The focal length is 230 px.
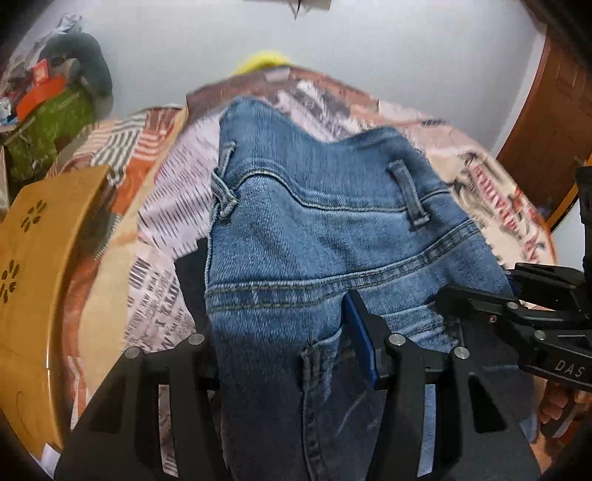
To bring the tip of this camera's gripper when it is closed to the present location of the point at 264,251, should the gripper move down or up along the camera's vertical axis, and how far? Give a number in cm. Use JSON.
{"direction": "up", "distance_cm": 3.0}

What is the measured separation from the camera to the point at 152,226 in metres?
0.203

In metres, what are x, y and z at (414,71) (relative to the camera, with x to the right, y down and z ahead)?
(0.712, -1.014, 0.963)

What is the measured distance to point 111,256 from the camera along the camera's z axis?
0.184m

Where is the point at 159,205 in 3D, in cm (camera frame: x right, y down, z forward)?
(-15.0, -3.6, 21.3)

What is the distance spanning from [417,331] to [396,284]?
3.0cm

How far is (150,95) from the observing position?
0.833 metres

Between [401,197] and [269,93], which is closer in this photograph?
[401,197]

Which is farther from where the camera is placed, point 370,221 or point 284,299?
point 370,221

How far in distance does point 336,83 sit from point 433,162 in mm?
261

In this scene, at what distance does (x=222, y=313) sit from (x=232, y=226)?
34mm

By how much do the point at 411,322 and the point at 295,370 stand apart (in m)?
0.070

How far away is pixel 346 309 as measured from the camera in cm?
9.8

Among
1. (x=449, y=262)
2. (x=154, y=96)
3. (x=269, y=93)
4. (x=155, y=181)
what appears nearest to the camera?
(x=449, y=262)

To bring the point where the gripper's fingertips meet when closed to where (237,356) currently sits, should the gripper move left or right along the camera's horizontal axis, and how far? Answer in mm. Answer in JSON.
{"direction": "left", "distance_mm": 21}

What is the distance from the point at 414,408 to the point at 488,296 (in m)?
0.079

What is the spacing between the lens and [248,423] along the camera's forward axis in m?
0.062

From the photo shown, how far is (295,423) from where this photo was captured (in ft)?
0.230

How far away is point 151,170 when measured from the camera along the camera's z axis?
0.988 ft

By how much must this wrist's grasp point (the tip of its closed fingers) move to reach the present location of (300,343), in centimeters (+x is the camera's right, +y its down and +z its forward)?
(0.1, 0.6, -4.9)

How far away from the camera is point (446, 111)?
47.26 inches

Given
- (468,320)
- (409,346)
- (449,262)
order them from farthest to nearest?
(449,262), (468,320), (409,346)

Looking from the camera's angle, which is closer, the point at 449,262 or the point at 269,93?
the point at 449,262

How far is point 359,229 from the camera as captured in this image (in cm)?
12.1

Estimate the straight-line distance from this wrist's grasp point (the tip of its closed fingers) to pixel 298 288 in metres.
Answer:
0.047

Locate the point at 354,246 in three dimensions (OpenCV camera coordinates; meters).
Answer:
(0.030, 0.004, 0.116)

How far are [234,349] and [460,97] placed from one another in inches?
75.26
